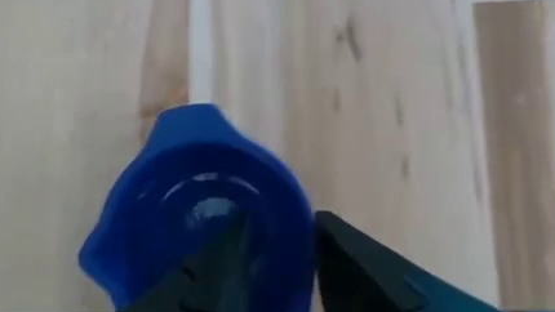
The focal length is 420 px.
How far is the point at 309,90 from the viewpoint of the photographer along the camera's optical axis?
130mm

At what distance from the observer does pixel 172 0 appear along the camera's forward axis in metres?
0.135

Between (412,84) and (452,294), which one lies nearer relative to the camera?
(452,294)

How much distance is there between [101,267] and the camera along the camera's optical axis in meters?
0.096

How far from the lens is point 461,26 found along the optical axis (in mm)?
133

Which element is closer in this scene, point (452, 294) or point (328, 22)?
point (452, 294)

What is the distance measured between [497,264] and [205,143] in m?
0.089

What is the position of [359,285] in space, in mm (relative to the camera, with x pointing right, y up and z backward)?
(14, -23, -76)

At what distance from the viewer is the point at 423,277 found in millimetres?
72

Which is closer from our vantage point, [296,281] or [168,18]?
[296,281]

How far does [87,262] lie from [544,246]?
4.87 inches

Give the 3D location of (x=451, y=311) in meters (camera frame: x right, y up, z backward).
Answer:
(0.025, -0.022, -0.061)

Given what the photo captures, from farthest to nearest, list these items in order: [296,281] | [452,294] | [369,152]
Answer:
[369,152] > [296,281] > [452,294]

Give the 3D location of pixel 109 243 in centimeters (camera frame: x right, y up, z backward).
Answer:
(-4.1, -2.1, -9.9)

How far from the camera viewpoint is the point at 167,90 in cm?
13.0

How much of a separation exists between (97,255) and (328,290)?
5.4cm

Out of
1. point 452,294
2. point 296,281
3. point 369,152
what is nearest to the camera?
point 452,294

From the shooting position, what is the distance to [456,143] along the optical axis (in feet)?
0.420

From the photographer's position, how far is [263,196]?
109 millimetres

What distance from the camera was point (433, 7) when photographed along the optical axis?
13.4cm

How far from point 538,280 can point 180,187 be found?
0.338 ft
